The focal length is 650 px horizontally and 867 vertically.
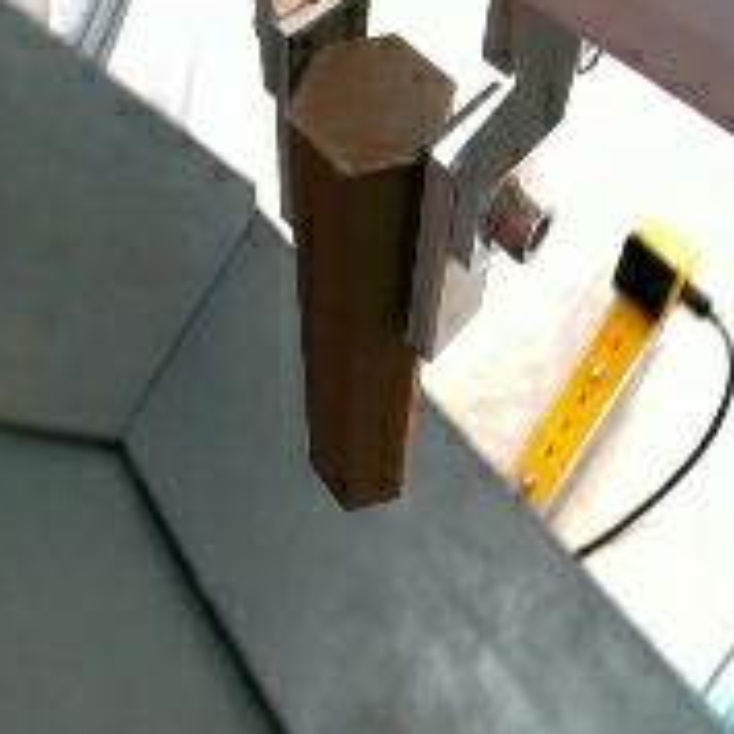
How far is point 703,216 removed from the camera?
20.46 inches

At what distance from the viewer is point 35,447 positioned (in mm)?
400

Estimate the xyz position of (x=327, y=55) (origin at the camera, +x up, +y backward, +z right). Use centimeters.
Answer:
(4.7, -13.0, -0.8)

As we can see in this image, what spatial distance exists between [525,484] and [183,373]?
0.889 feet

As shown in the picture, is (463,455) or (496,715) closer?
(496,715)

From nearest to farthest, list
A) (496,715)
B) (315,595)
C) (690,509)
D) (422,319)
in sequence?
1. (422,319)
2. (496,715)
3. (315,595)
4. (690,509)

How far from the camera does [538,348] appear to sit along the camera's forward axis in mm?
556

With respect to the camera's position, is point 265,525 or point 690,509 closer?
point 265,525

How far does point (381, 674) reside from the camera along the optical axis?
377mm

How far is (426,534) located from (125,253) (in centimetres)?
26.4

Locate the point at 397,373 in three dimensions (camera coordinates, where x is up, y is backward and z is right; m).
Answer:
(-0.001, -0.153, 0.007)

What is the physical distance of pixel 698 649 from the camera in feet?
1.536

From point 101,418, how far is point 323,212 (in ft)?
1.206

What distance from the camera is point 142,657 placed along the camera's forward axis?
33.6 cm

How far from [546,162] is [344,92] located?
0.499m

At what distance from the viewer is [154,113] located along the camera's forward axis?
1.656 ft

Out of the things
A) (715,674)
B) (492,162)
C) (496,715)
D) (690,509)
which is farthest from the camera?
(690,509)

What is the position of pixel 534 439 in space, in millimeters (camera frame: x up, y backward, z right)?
(-43, -513, 130)

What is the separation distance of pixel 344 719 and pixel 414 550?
96 millimetres

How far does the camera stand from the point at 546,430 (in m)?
0.509

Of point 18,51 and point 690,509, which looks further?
point 690,509

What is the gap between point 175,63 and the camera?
0.822 m

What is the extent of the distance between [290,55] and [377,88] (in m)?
0.018
